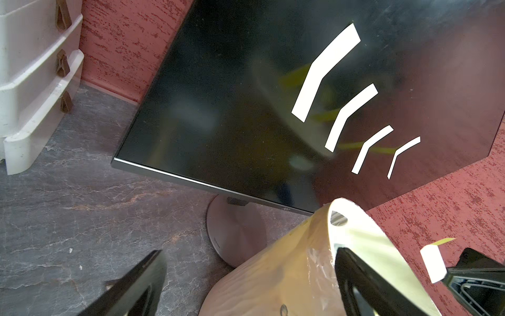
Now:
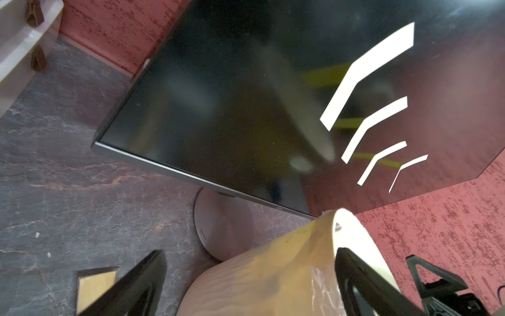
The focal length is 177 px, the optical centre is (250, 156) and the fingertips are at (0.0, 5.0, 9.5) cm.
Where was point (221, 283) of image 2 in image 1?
[234, 284]
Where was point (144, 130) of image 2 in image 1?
[154, 145]
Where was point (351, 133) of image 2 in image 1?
[332, 125]
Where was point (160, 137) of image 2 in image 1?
[169, 150]
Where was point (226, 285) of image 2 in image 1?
[238, 284]
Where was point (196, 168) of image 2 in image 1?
[201, 174]
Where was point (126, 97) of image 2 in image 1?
[134, 117]
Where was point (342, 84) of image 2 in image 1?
[308, 81]
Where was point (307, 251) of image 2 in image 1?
[307, 237]
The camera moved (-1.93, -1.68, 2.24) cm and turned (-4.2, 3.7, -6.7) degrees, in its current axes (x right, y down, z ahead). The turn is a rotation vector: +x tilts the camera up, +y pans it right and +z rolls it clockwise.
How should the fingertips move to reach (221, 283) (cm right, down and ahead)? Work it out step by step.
In image 1: (234, 284)
Lens distortion: small
With the camera's turn undone = (234, 284) rotated by (4.2, -3.7, 6.7) degrees = (210, 263)
Disparity in y = 263 - 283 = -20 px
Pixels from centre = 263 - 156 = 107 px
Depth = (focal length * move down - pixels from centre * move ahead) / disparity = (177 * (-1.68) - 107 * 2.24) / (-20) = (-297.36 - 239.68) / (-20) = -537.04 / (-20) = 26.9 cm
Right of the camera ≈ -4.5 cm
Down from the camera ≈ 18.1 cm
Offset = (right, down, depth) - fingertips = (-4.5, 18.1, 26.9) - (0.0, 5.0, 9.5) = (-4.5, 13.1, 17.4) cm
If I closed now, would that point be between the fingertips? no
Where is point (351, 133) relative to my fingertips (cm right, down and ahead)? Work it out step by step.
In image 1: (332, 125)
Lens distortion: small
With the camera's turn undone = (332, 125) rotated by (4.2, -3.7, 6.7) degrees = (323, 122)
Disparity in x = 323 - 351 = -28 px
Pixels from centre = 323 - 250 = 73 px
Depth = (focal length * move right - pixels from centre * move ahead) / disparity = (177 * (-1.93) - 73 * 2.24) / (-28) = (-341.61 - 163.52) / (-28) = -505.13 / (-28) = 18.0 cm
Right of the camera ≈ 10.2 cm
Down from the camera ≈ -2.2 cm
Offset = (right, down, depth) - fingertips = (10.2, -2.2, 18.0) - (0.0, 5.0, 9.5) = (10.2, -7.2, 8.5) cm
If I closed now, would that point be between the fingertips? no
